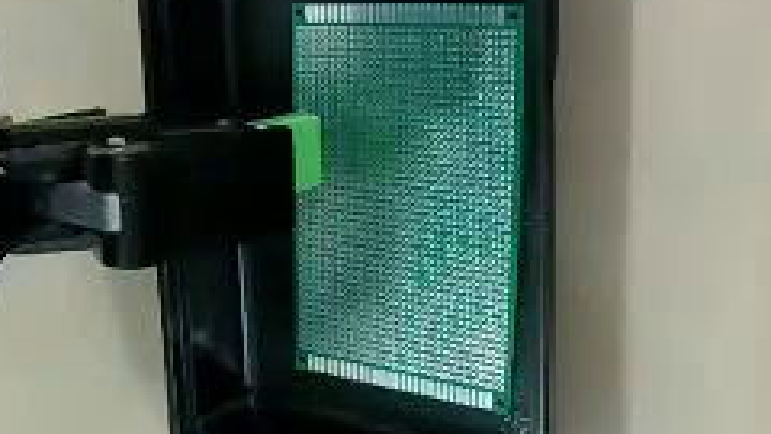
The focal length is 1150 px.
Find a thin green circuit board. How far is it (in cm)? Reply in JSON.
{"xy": [409, 226], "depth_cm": 34.5}
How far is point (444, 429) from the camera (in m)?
0.355
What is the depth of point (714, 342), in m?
0.296
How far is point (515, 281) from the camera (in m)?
0.315
